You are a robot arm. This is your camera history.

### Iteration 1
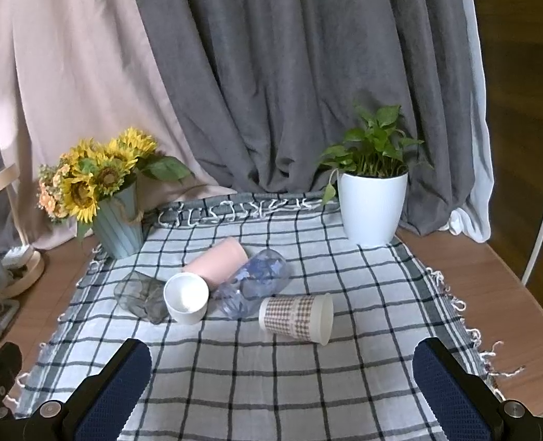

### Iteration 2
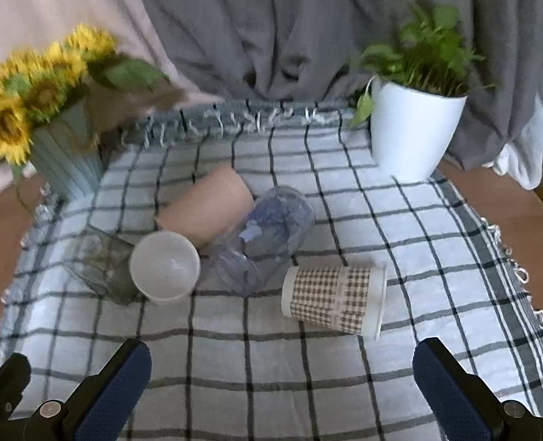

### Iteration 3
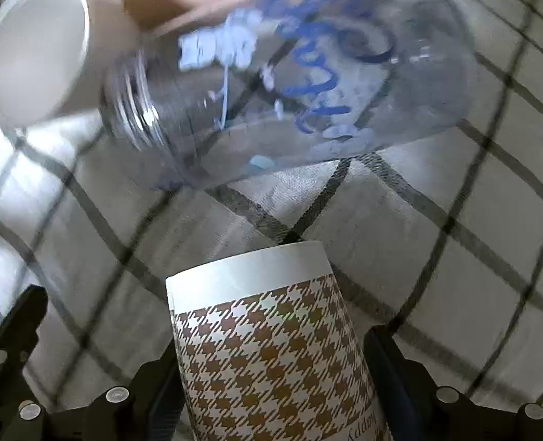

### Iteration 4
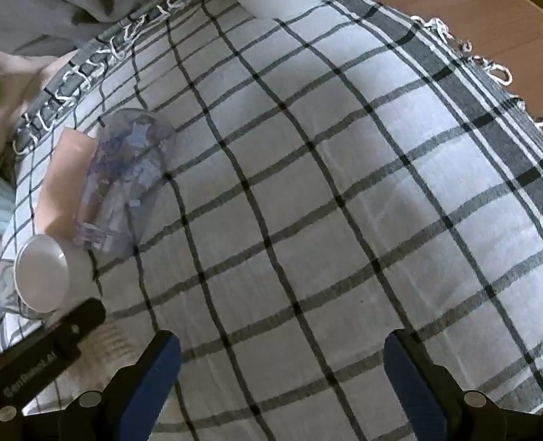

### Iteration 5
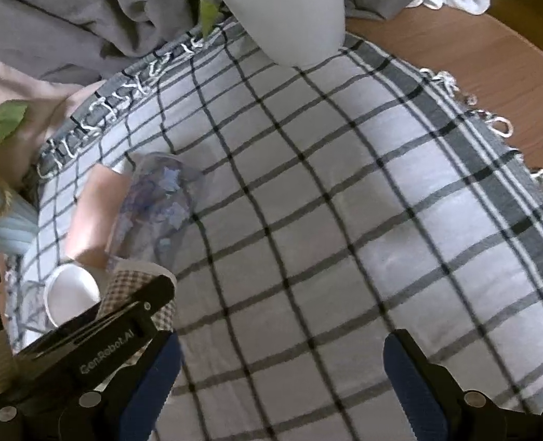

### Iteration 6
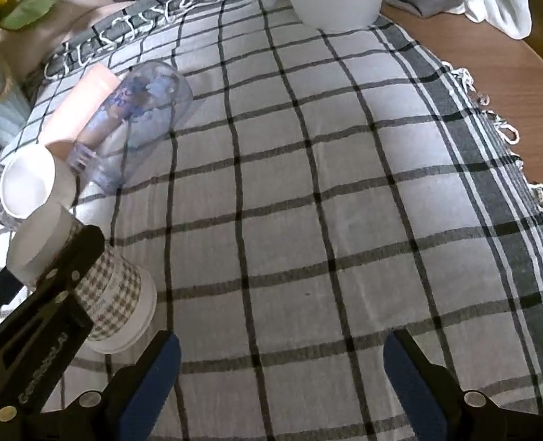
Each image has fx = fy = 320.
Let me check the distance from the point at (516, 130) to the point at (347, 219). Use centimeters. 19.8
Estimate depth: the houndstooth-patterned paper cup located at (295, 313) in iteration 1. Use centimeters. 40.5
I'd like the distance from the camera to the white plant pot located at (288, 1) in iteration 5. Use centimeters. 26.9
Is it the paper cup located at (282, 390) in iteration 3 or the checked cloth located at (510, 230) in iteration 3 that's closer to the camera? paper cup
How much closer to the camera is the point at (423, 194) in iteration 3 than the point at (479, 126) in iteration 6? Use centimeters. 8.7
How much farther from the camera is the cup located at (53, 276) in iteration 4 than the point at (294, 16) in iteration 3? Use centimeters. 14.5
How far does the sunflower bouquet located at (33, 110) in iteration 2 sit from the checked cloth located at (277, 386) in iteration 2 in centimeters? 41.5
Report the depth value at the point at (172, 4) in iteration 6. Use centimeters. 40.6
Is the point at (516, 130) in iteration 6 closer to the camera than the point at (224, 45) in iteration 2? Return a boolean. true
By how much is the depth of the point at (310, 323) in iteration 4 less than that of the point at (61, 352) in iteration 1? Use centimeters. 23.1
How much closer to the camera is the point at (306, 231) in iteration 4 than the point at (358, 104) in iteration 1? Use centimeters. 40.2
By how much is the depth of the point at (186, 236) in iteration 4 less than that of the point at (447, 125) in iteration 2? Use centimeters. 12.4
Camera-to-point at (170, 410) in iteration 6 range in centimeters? 17.6
